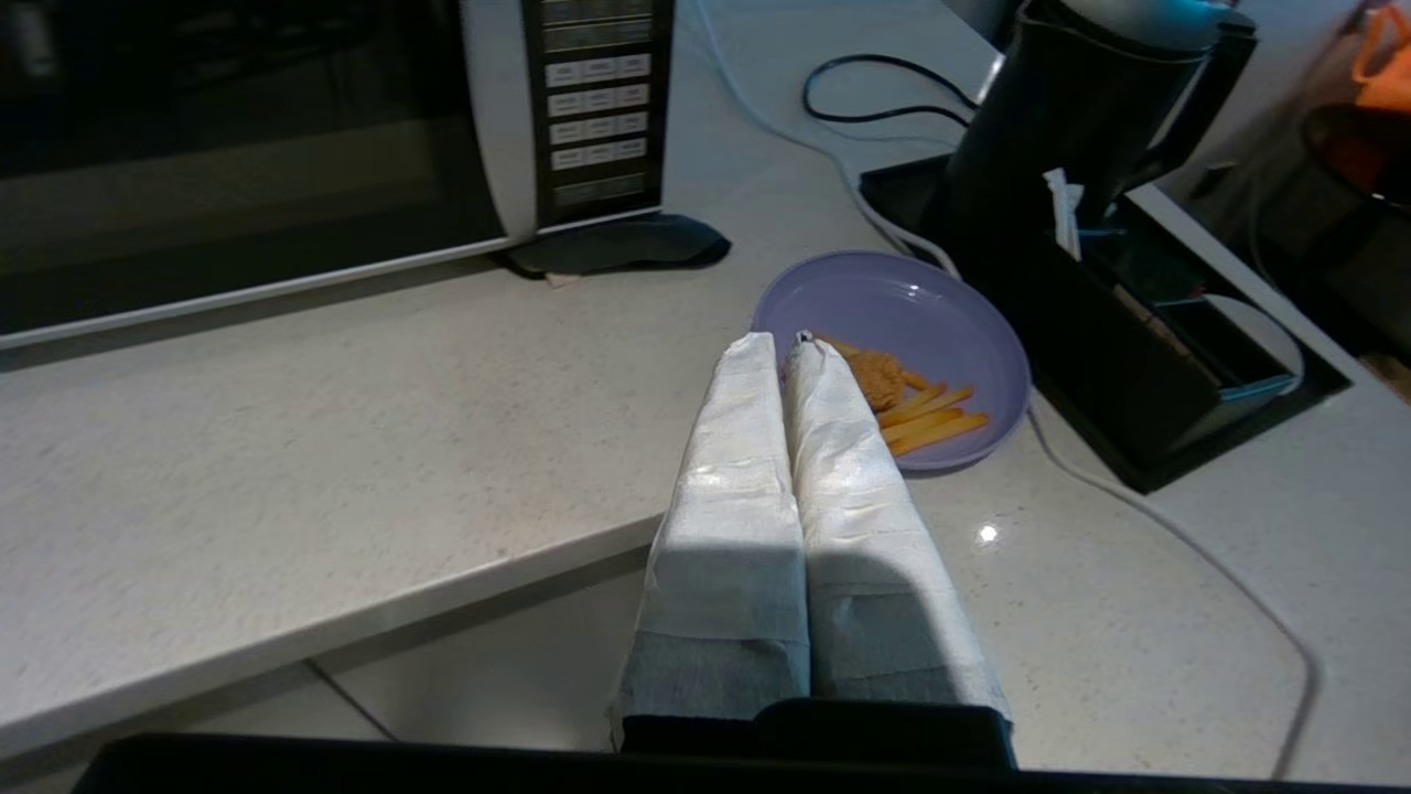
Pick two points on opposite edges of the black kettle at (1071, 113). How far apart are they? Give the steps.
Actual size ≈ 14.8 cm
Opposite edges: (995, 78), (1179, 164)
Size in the image = sqrt((1179 - 995)^2 + (164 - 78)^2) = 203 px
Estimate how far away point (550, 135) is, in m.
0.46
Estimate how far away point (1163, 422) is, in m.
0.45
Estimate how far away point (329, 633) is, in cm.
37.1
